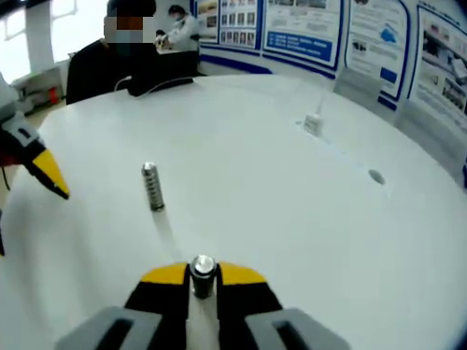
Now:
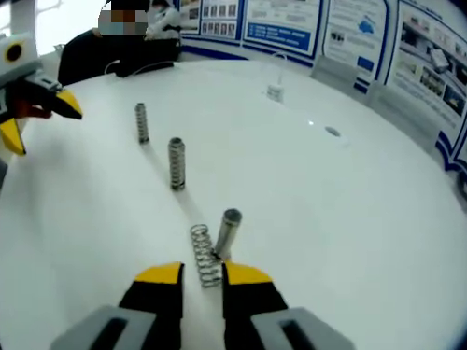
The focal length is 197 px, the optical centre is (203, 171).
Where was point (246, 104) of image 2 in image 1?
[281, 140]
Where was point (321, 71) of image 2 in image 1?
[345, 84]
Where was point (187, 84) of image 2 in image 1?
[209, 109]
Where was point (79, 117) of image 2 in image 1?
[61, 192]
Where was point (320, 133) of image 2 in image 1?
[365, 180]
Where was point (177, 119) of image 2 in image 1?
[199, 167]
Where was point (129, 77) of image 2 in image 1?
[142, 96]
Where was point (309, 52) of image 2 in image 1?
[331, 63]
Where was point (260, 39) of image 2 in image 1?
[280, 49]
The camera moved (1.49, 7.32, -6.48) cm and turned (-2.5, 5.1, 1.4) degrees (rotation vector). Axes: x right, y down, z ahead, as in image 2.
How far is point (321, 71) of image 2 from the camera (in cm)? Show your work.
Match in image 1: (345, 84)
Lens distortion: too large to triangulate
Estimated depth ≈ 146.7 cm
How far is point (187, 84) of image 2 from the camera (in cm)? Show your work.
Match in image 1: (209, 109)
Lens distortion: too large to triangulate
Estimated depth ≈ 49.2 cm
